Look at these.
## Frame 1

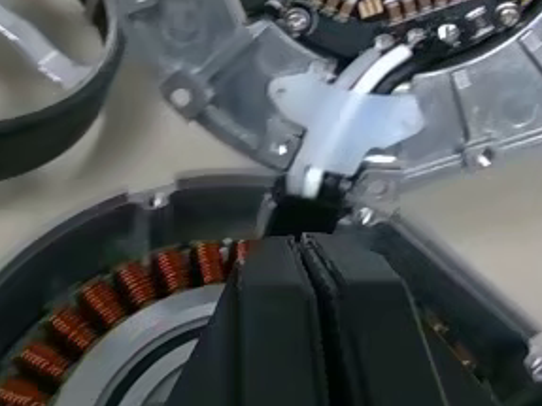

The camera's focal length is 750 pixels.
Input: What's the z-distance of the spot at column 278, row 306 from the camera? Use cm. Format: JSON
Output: {"value_cm": 7.6}
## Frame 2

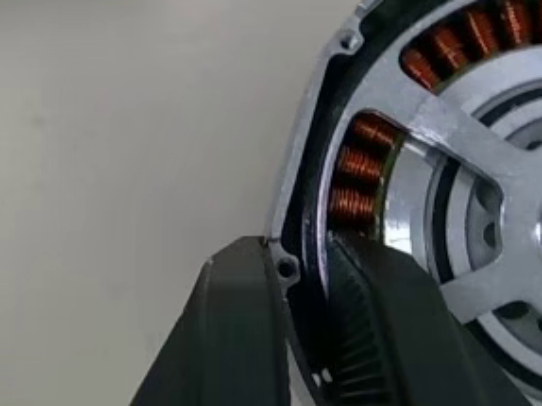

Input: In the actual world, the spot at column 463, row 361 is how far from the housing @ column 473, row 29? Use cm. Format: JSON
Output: {"value_cm": 5.3}
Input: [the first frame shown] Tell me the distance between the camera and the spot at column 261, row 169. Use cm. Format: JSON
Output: {"value_cm": 12.5}
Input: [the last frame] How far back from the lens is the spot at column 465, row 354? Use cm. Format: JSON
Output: {"value_cm": 7.1}
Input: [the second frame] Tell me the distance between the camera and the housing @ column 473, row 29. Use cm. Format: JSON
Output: {"value_cm": 10.4}
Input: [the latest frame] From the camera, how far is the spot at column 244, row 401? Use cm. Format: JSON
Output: {"value_cm": 6.4}
